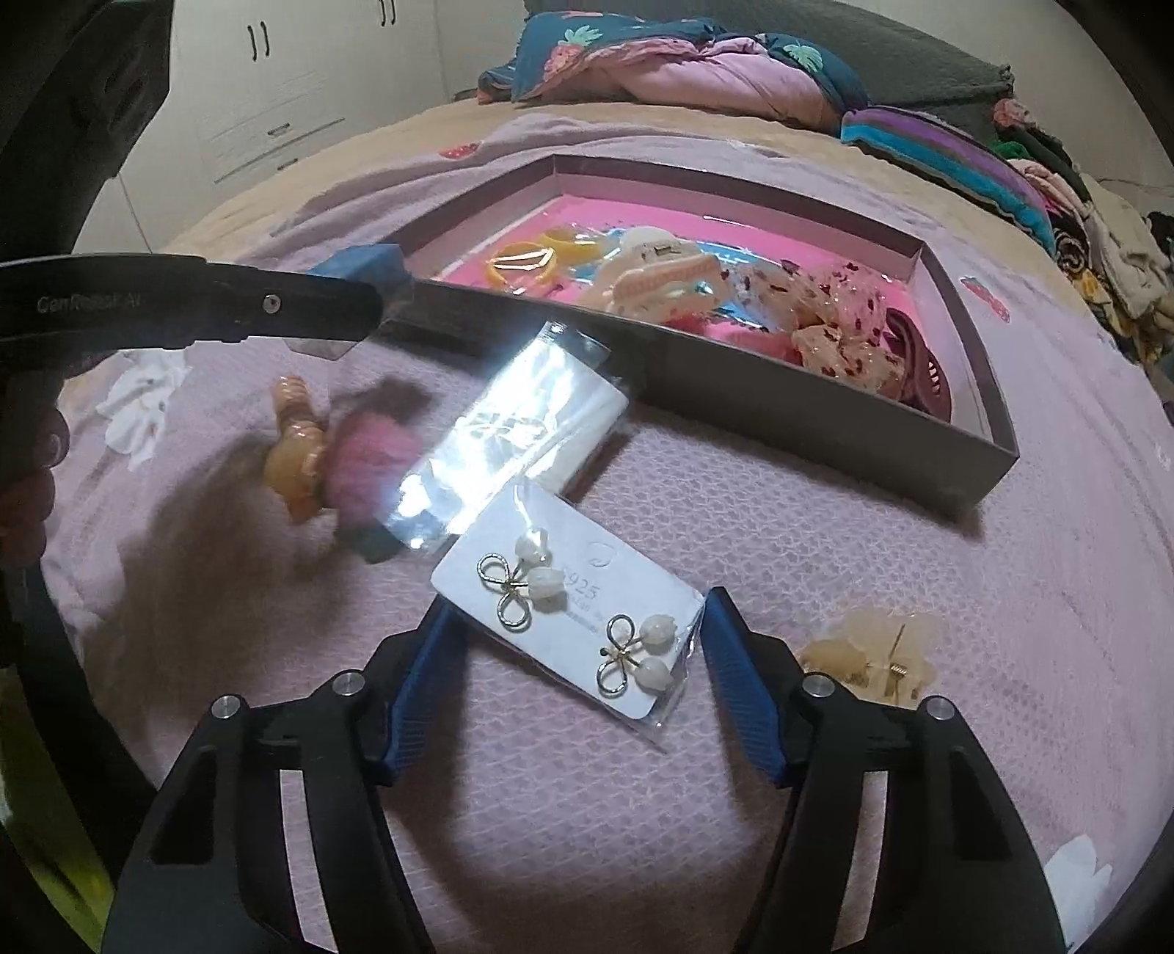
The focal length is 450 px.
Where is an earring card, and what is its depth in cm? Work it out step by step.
Pixel: (609, 577)
Edge pixels: (531, 656), (613, 535)
Span in the image = sqrt((613 - 531)^2 + (656 - 535)^2) = 146 px
Physical span ≈ 3.7 cm
Depth = focal length * physical span / span in the image = 450 * 3.7 / 146 = 11.4 cm
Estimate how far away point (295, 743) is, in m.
0.058
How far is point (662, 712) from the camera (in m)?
0.102
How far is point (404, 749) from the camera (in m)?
0.067
